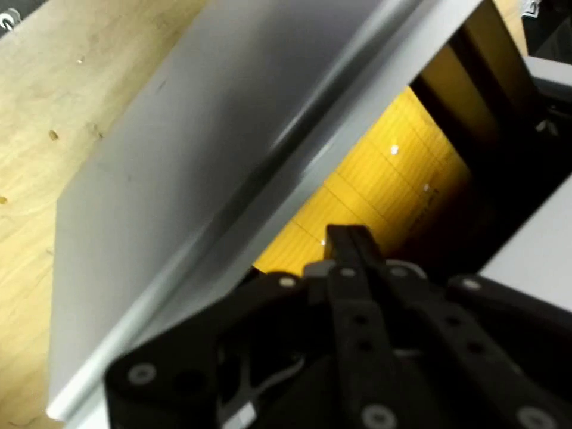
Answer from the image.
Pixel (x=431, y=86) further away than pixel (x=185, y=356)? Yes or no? Yes
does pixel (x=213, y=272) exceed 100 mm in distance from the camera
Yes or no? Yes
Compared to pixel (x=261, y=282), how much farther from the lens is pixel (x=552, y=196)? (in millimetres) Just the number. 152
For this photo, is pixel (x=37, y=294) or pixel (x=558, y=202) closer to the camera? pixel (x=558, y=202)
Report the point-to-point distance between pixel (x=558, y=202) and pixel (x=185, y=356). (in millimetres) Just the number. 259
